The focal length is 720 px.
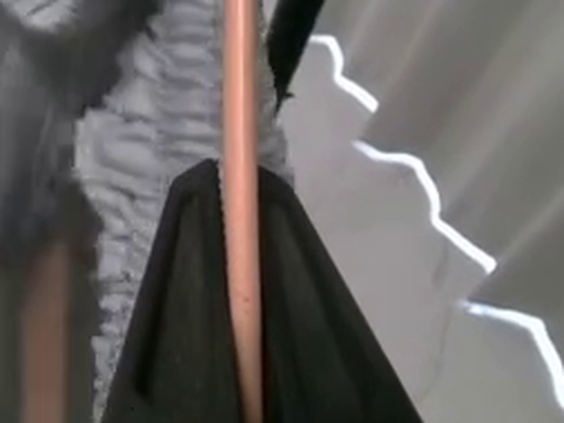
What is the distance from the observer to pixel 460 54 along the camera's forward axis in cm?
139.4

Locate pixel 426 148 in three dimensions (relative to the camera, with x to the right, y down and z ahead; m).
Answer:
(0.291, -0.134, 1.568)

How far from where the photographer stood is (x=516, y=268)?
1420 mm

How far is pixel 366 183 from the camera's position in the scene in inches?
61.76

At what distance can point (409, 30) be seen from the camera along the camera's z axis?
1516 mm

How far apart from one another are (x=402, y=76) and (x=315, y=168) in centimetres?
25.4

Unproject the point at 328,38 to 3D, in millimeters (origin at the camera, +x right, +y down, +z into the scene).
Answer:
(101, -411, 1741)

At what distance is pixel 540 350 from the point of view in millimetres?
1428

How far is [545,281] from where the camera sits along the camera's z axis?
138.3cm

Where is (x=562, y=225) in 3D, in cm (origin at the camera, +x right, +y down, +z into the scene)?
(46.8, 2.4, 131.8)

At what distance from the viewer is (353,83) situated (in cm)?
171.4

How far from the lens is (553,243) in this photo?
1345 mm

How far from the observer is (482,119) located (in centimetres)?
142.6
